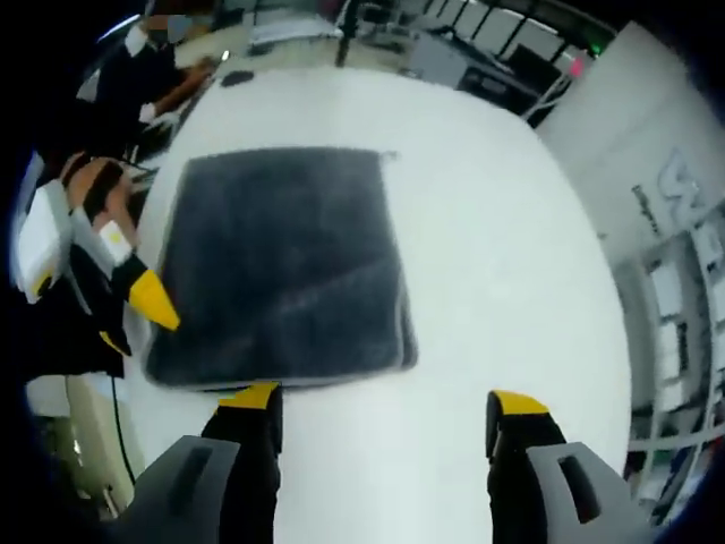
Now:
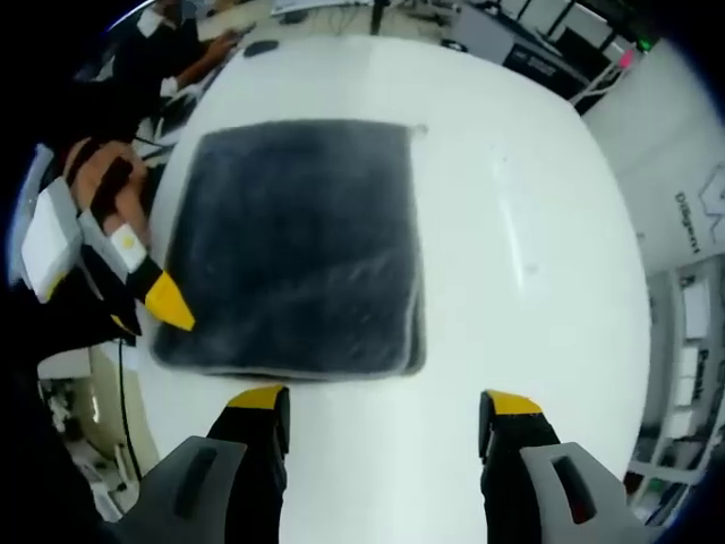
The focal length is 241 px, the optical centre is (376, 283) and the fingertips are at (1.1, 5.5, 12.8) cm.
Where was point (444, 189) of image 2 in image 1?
[418, 207]
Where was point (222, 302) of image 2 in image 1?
[216, 318]
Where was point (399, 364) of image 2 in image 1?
[393, 363]
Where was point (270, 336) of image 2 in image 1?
[266, 348]
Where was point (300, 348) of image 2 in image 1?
[297, 356]
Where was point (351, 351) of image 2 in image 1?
[347, 355]
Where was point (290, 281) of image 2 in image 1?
[284, 295]
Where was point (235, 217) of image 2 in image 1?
[224, 237]
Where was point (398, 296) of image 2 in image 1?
[387, 301]
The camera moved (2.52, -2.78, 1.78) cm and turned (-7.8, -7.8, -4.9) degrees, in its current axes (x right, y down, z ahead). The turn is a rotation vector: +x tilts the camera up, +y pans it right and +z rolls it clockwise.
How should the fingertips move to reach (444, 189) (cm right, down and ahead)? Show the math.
Same point in image 1: (418, 207)
Lens distortion: too large to triangulate
Estimated depth ~ 30.3 cm
Right of the camera ~ 9.3 cm
Down from the camera ~ -12.8 cm
Offset = (right, down, depth) - fingertips = (9.3, -12.8, 30.3) - (1.1, 5.5, 12.8) = (8.2, -18.3, 17.5) cm
Would closing now pinch that exact spot? no
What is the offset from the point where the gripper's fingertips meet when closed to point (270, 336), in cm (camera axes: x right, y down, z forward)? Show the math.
Same point in image 1: (266, 348)
Lens distortion: small
With the camera's turn undone = (266, 348) rotated by (7.8, 7.8, 4.9) degrees = (302, 304)
Disparity in x = 302 - 270 = 32 px
Pixels from centre = 302 - 376 = -74 px
Depth = (focal length * move right - pixels from centre * move ahead) / disparity = (241 * 2.52 - (-74) * 1.78) / 32 = (607.32 - (-131.72)) / 32 = 739.04 / 32 = 23.1 cm
Right of the camera ~ -11.2 cm
Down from the camera ~ 5.5 cm
Offset = (right, down, depth) - fingertips = (-11.2, 5.5, 23.1) - (1.1, 5.5, 12.8) = (-12.3, 0.0, 10.3) cm
Would closing now pinch that exact spot? no
